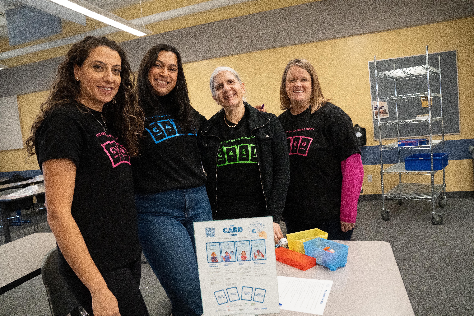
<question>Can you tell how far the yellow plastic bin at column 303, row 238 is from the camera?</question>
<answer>Roughly 159cm from the viewpoint.</answer>
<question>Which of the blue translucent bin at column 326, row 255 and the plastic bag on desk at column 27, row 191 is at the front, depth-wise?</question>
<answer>The blue translucent bin is closer to the camera.</answer>
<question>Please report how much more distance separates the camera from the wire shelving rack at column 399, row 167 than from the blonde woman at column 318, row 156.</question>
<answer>Depth difference is 226cm.</answer>
